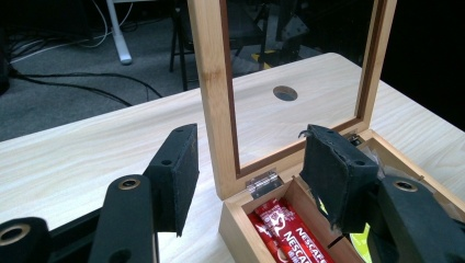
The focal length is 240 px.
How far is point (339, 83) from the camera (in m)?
0.269
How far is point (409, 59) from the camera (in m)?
0.935
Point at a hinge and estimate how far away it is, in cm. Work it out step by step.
Pixel: (267, 182)
Edge pixels: (259, 176), (268, 192)
Size in the image = sqrt((268 - 259)^2 + (192 - 176)^2) = 18 px
True size: about 1.9 cm
Depth = focal length * true size / size in the image = 240 * 1.9 / 18 = 25.3 cm
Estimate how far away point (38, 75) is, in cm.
138.6
